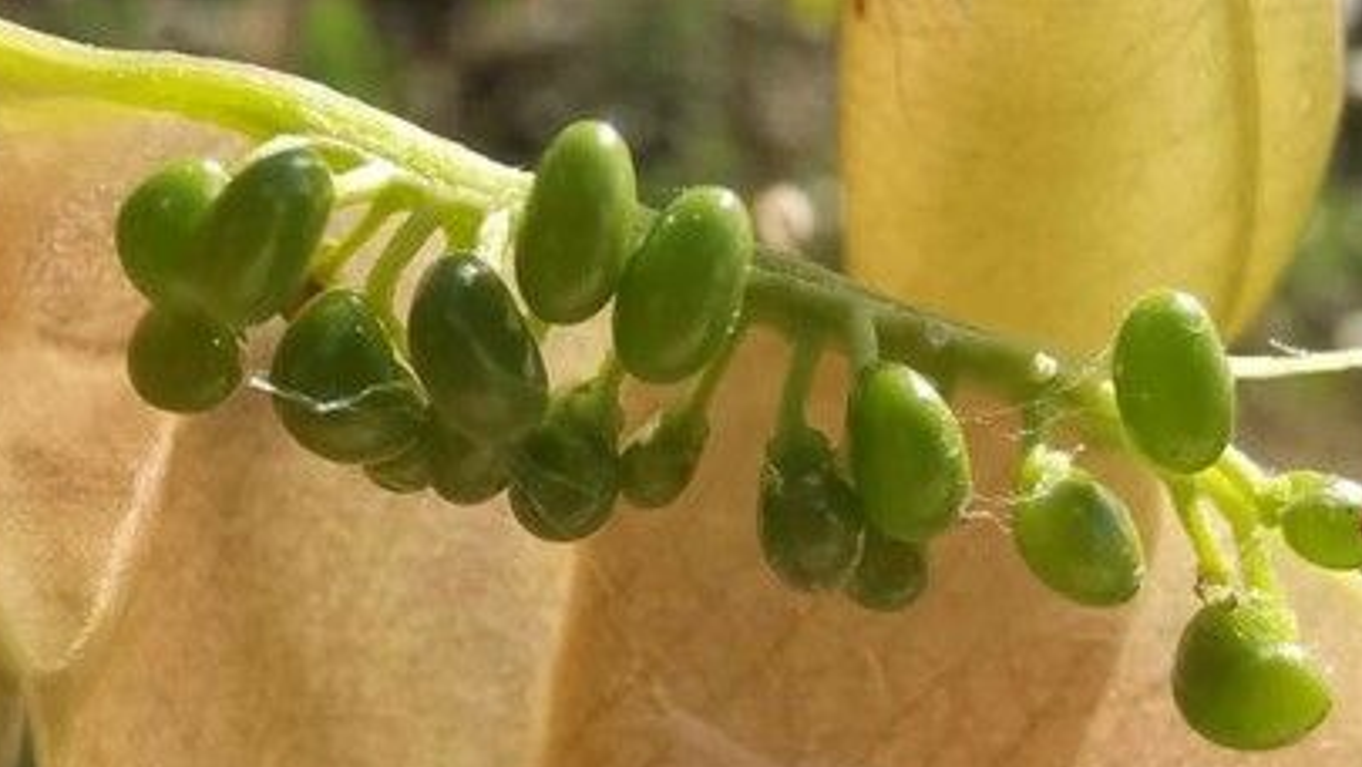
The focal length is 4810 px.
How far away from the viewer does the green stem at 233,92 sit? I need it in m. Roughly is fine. approx. 0.11 m
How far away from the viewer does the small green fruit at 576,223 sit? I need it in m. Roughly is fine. approx. 0.10 m
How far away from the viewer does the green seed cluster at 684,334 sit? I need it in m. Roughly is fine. approx. 0.11 m
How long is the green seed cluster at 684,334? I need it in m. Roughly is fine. approx. 0.03 m
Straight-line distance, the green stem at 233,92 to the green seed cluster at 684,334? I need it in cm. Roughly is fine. approx. 1 cm
